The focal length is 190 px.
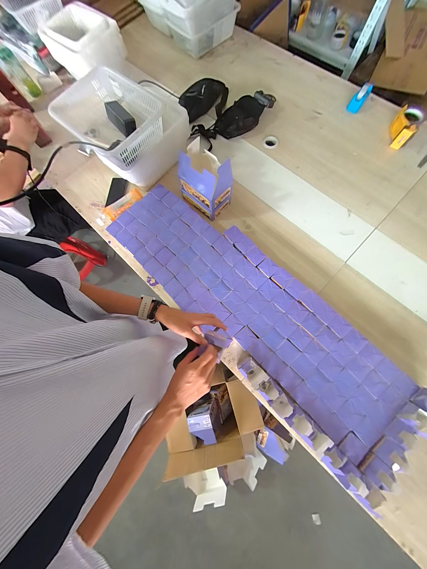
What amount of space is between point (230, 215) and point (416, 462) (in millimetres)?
1031

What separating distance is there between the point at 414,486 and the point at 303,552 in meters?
1.172

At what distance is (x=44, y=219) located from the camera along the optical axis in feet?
3.485

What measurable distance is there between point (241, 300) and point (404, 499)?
751 millimetres

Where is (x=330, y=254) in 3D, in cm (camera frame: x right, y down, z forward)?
(46.2, -12.2, 76.0)

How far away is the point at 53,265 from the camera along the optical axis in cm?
33.8

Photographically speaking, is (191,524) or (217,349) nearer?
(217,349)

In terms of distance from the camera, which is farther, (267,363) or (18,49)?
(18,49)

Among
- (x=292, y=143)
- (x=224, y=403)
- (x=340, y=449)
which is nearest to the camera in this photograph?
(x=340, y=449)

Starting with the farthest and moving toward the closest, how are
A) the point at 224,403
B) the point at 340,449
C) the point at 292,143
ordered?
the point at 224,403 → the point at 292,143 → the point at 340,449

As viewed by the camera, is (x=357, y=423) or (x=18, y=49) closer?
(x=357, y=423)

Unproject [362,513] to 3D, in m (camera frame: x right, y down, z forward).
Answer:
(0.878, 1.355, 1.133)

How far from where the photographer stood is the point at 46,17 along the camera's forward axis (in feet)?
2.922

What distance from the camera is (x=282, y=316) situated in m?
0.654

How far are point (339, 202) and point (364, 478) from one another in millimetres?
942

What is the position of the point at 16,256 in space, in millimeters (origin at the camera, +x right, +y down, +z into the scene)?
(-305, -43, 286)

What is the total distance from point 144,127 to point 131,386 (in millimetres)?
725

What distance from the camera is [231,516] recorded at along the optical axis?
47.10 inches

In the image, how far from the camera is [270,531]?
3.875 ft

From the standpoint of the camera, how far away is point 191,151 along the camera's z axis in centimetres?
70.1

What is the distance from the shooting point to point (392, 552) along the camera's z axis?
1.085m

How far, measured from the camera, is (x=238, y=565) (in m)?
1.159

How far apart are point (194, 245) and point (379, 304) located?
2.350 feet
